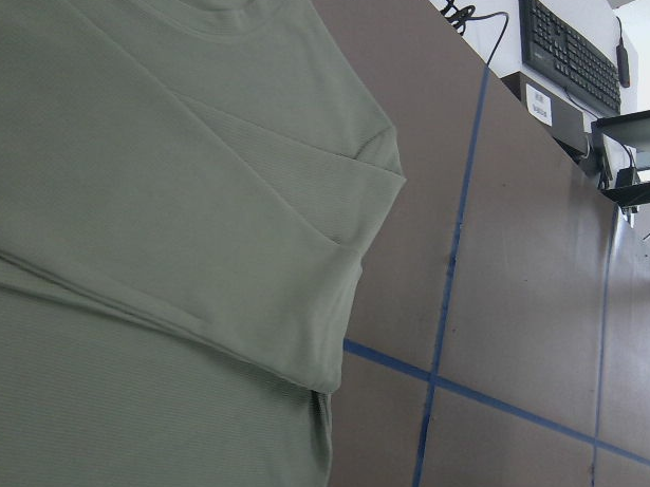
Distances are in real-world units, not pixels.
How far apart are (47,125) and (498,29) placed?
80.3cm

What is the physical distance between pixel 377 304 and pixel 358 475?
0.148m

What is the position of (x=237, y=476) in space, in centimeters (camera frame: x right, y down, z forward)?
(-6.2, 16.4, 34.3)

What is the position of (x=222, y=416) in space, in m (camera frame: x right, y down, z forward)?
(-0.071, 0.121, 0.341)

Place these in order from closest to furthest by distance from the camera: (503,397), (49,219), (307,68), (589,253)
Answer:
1. (49,219)
2. (307,68)
3. (503,397)
4. (589,253)

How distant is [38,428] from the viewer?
0.881 feet

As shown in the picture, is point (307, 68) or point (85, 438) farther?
point (307, 68)

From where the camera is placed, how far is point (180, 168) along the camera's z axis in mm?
339

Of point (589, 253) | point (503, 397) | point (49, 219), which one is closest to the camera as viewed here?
point (49, 219)

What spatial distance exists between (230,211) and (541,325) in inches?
18.87

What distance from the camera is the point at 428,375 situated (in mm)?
492

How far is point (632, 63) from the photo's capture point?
1.352m

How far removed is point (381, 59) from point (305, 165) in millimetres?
160

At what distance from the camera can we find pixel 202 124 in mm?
354

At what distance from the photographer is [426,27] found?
54.8 centimetres

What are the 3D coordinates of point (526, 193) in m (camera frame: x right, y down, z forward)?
(0.272, -0.067, 0.662)

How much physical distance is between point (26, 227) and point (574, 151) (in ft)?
2.852

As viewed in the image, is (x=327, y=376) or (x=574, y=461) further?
(x=574, y=461)

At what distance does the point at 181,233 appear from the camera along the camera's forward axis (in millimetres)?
334

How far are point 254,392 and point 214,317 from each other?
66mm

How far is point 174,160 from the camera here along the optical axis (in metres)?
0.337

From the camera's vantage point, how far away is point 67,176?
0.291m

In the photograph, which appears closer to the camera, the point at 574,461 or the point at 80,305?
the point at 80,305
